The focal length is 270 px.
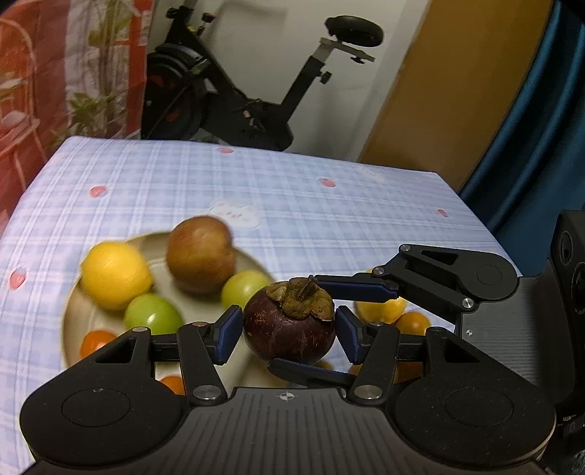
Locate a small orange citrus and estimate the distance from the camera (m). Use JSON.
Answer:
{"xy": [95, 341], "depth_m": 0.141}

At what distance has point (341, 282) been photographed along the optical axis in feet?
0.575

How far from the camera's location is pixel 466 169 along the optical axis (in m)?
0.648

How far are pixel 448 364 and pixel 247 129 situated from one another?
44.73 inches

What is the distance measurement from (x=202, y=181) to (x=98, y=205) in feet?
0.479

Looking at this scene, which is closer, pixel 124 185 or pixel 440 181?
pixel 124 185

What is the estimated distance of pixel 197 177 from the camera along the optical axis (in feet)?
1.179

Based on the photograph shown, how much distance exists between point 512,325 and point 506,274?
0.038m

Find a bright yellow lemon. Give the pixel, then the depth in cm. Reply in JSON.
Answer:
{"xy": [114, 274], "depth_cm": 16.9}

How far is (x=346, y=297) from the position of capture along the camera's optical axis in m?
0.177

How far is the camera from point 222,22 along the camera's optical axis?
37.36 inches

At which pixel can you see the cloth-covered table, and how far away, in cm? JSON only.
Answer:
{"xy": [292, 204], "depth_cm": 37.4}

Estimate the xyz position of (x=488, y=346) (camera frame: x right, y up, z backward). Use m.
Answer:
(0.098, -0.051, -0.102)

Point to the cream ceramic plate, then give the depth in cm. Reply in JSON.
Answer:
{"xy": [73, 318], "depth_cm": 16.3}

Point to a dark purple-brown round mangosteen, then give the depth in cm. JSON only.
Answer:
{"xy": [288, 334], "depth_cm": 13.5}

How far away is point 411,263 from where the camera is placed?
17.1cm

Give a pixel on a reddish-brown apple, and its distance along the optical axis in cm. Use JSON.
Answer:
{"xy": [200, 253], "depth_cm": 19.9}

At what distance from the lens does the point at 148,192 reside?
0.312 m

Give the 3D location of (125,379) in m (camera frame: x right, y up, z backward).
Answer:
(-0.044, -0.036, -0.057)

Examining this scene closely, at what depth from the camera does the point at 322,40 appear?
74.4cm

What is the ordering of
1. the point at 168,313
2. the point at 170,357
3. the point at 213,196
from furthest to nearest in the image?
1. the point at 213,196
2. the point at 168,313
3. the point at 170,357

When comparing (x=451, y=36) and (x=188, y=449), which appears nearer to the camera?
(x=188, y=449)

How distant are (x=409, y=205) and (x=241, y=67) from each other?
3.582 ft
